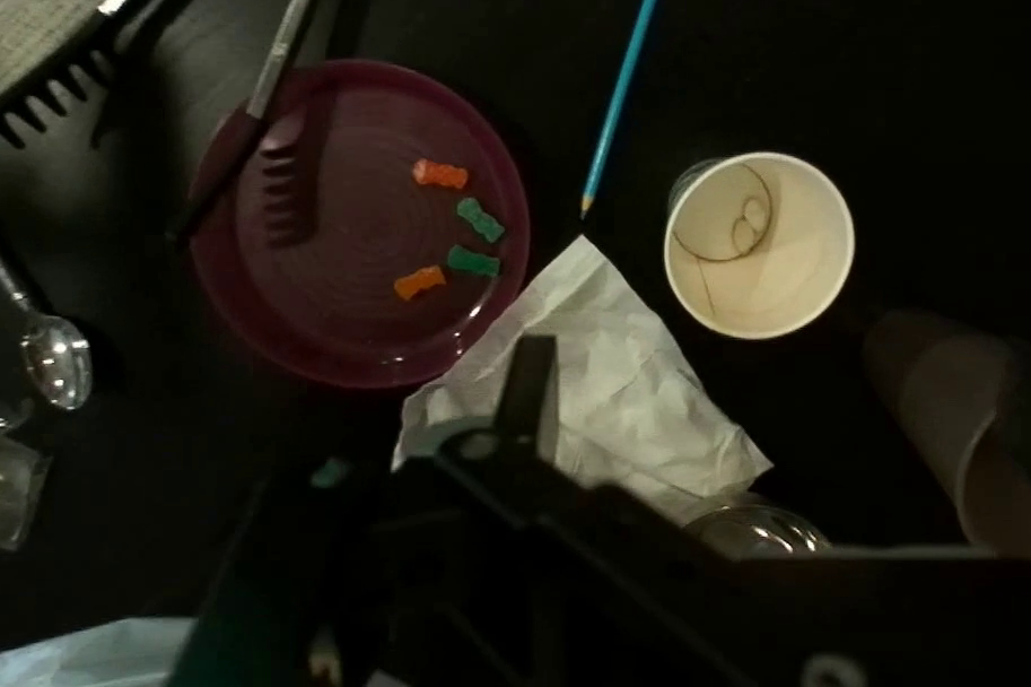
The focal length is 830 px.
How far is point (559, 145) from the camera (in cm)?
47.9
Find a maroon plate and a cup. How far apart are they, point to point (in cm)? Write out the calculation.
Maroon plate: at (300, 289), depth ≈ 48.6 cm
Cup: at (762, 225), depth ≈ 48.9 cm
Difference in the image plane ≈ 27.4 cm
Depth difference = 48.9 - 48.6 = 0.3 cm
Distance = sqrt(difference in the image plane^2 + depth difference^2) = sqrt(27.4^2 + 0.3^2) = 27.4 cm
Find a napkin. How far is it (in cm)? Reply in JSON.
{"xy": [652, 440], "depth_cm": 50.9}
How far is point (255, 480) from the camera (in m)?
0.515
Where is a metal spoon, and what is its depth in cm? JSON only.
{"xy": [54, 344], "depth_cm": 47.6}
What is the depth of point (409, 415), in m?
0.496
